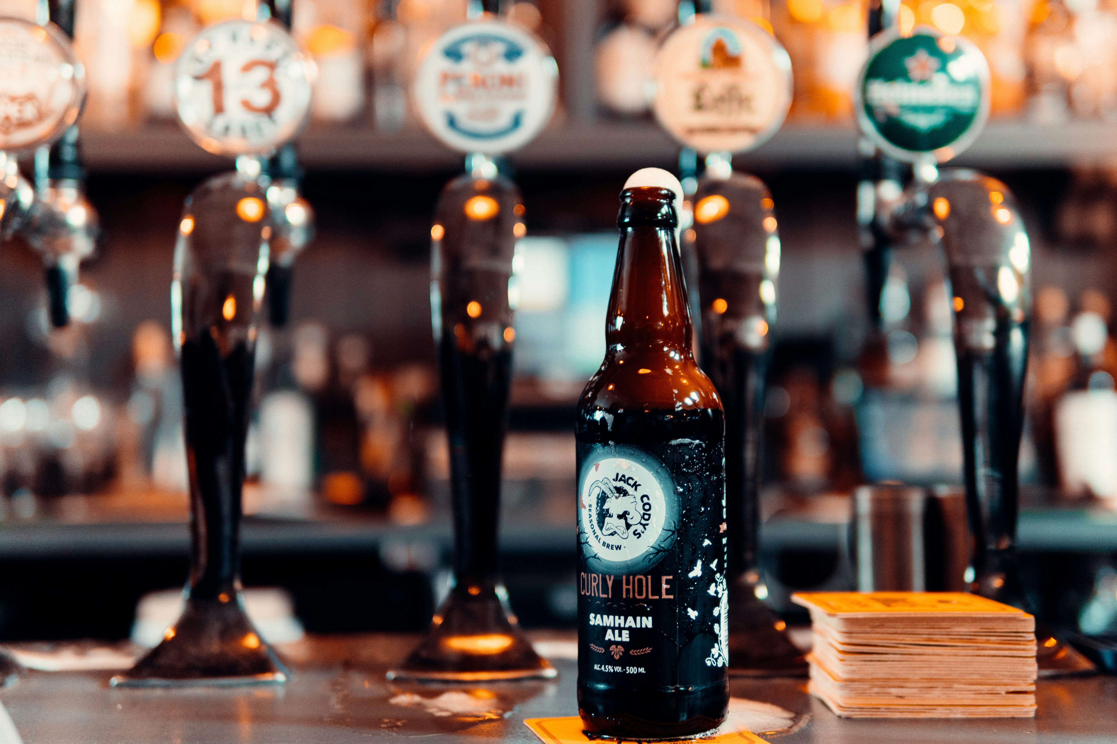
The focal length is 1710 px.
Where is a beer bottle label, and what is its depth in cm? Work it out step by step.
Position in the image: (651, 564)
Edge pixels: (649, 446), (654, 685)
Size in the image = √((654 - 649)² + (685 - 446)²) = 239 px
True size ≈ 10.5 cm
Distance from the camera = focal length · true size / size in the image = 1710 · 10.5 / 239 = 75.1 cm
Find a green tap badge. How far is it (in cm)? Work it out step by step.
Position in the image: (923, 94)
Edge pixels: (856, 106), (987, 83)
Size in the image = √((987 - 856)² + (106 - 83)²) = 133 px
True size ≈ 7.4 cm
Distance from the camera = focal length · true size / size in the image = 1710 · 7.4 / 133 = 95.1 cm
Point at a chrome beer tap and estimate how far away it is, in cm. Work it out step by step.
Position in the image: (222, 327)
Edge pixels: (200, 684), (261, 15)
Size in the image = √((261 - 200)² + (684 - 15)²) = 672 px
True size ≈ 35.1 cm
Distance from the camera = focal length · true size / size in the image = 1710 · 35.1 / 672 = 89.3 cm
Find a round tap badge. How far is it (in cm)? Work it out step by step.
Position in the image: (486, 87)
Edge pixels: (416, 99), (557, 75)
Size in the image = √((557 - 416)² + (99 - 75)²) = 143 px
True size ≈ 8.1 cm
Distance from the camera = focal length · true size / size in the image = 1710 · 8.1 / 143 = 96.9 cm
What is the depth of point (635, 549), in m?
0.75
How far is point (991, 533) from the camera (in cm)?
89.7
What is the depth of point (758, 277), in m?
0.92
